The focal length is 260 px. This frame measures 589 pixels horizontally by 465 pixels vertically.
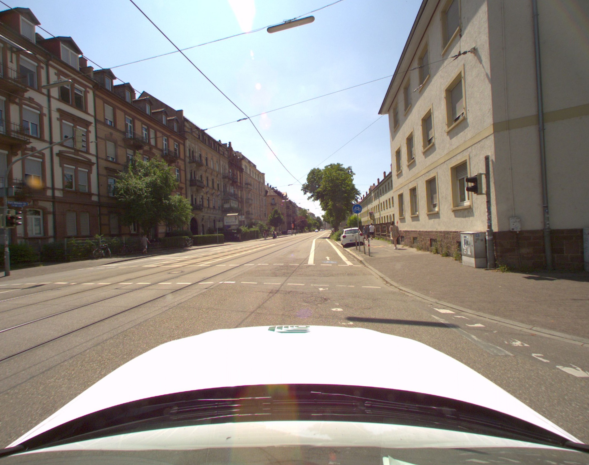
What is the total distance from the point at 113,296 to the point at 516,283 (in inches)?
400

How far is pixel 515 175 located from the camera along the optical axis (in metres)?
7.28

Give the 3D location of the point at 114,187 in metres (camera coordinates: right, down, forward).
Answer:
(-18.48, -4.59, 25.44)

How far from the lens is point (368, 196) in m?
74.7

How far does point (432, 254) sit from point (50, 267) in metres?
21.3

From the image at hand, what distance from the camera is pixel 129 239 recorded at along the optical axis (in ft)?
74.5

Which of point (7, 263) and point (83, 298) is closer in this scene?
point (83, 298)

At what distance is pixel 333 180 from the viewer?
36.0m

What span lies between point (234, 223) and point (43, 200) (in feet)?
86.3

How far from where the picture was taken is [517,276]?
261 inches

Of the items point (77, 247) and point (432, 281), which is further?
point (77, 247)

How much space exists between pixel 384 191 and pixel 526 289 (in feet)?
166

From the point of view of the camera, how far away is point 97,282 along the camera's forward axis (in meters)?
9.35

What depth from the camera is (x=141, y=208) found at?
2203 centimetres

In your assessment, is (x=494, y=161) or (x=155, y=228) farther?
(x=155, y=228)

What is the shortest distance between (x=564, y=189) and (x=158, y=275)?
43.6ft

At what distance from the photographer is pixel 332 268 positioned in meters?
10.1

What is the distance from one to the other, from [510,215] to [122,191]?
26.2 metres

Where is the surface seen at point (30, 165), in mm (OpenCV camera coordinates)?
(-19469, -4870, 17989)

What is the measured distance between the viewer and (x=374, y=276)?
859 cm

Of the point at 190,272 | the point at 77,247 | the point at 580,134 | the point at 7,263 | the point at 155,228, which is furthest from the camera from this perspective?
the point at 155,228

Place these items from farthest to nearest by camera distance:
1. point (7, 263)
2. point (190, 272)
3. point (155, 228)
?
point (155, 228)
point (7, 263)
point (190, 272)

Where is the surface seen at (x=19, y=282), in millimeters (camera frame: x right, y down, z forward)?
(-11955, 2143, 10672)
